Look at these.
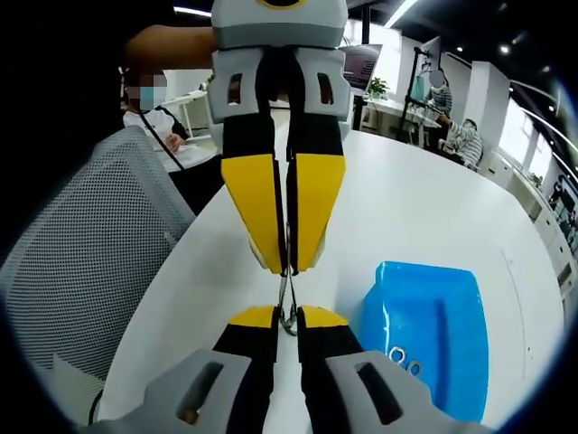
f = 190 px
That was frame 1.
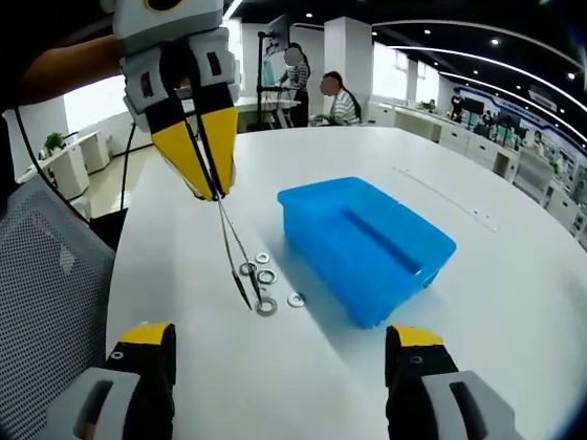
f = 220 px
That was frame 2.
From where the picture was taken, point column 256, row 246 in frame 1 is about seventy millimetres away.
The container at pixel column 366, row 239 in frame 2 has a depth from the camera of two hundred sixty millimetres.
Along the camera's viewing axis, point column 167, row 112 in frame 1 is six hundred eighty-three millimetres out.
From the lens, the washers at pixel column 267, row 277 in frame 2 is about two hundred ten millimetres away.
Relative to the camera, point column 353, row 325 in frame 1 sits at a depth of one hundred forty-seven millimetres.
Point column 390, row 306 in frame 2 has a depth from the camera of one hundred thirty millimetres.
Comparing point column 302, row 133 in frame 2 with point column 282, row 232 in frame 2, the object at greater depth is point column 302, row 133 in frame 2.
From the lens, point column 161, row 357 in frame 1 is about one hundred eight millimetres away.
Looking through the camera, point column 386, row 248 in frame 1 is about two hundred fourteen millimetres away.
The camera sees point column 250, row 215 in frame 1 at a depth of sixty-nine millimetres.
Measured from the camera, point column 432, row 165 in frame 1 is four hundred forty millimetres away.
